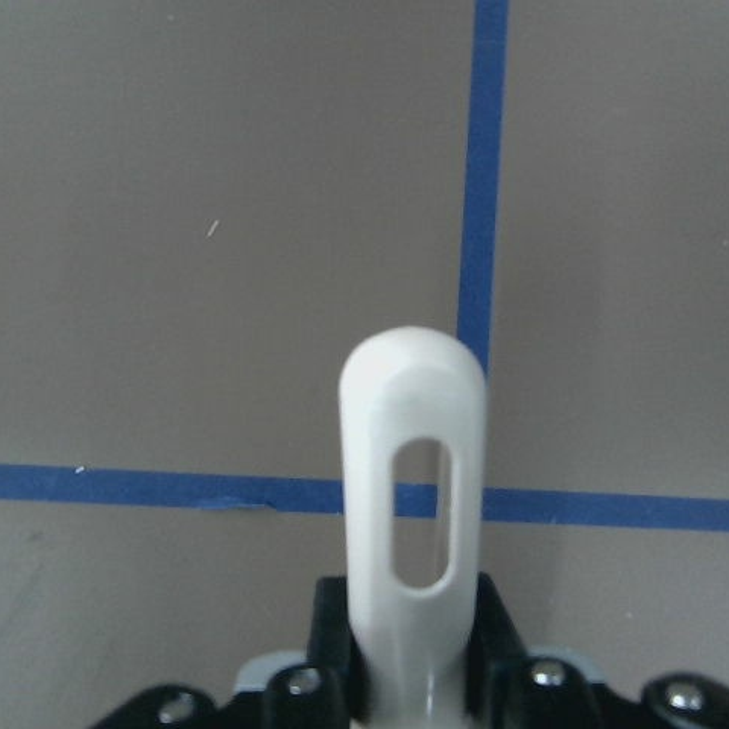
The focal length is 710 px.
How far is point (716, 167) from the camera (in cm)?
20.9
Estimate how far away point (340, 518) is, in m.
0.202
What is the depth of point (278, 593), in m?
0.201
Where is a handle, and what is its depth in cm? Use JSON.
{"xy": [412, 383], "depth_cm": 12.5}
